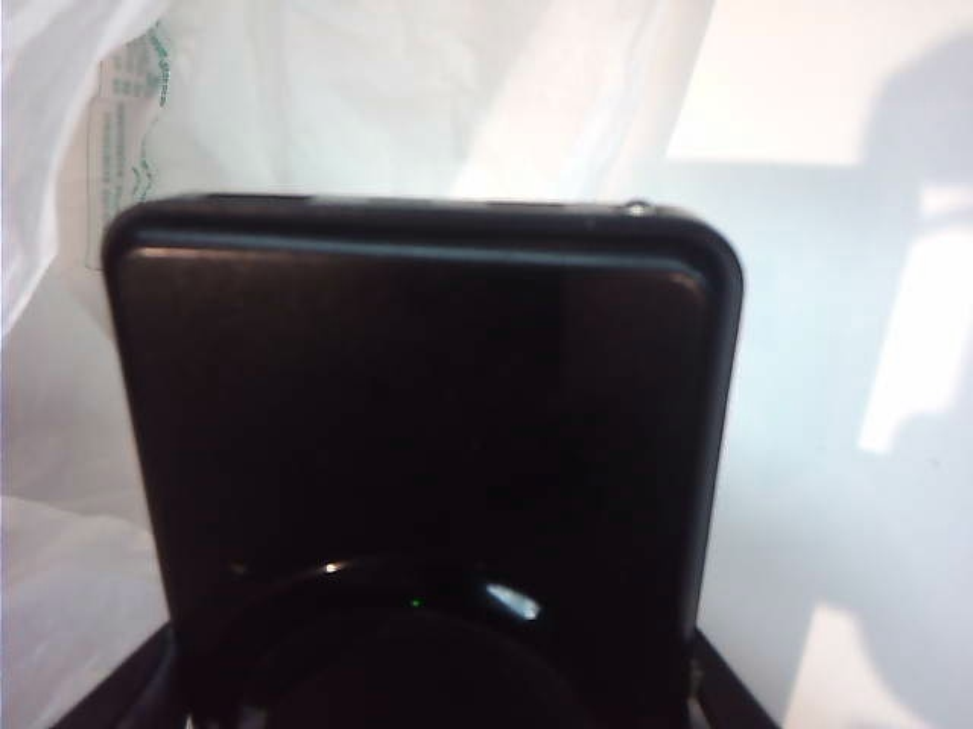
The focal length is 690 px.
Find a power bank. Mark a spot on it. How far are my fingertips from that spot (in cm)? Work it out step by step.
Where the fingertips would meet: pixel (430, 631), depth ≈ 9.6 cm
Power bank: pixel (418, 457), depth ≈ 7.8 cm
Ahead = object depth - fingertip depth = 7.8 - 9.6 = -1.8 cm
Right of the fingertips ≈ 0.0 cm
Down from the fingertips ≈ -2.6 cm
Distance = sqrt(ahead^2 + right^2 + down^2) = sqrt((-1.8)^2 + 0.0^2 + (-2.6)^2) = 3.2 cm
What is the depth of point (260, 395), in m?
0.08
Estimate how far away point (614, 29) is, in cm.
17.8
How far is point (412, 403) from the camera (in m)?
0.08
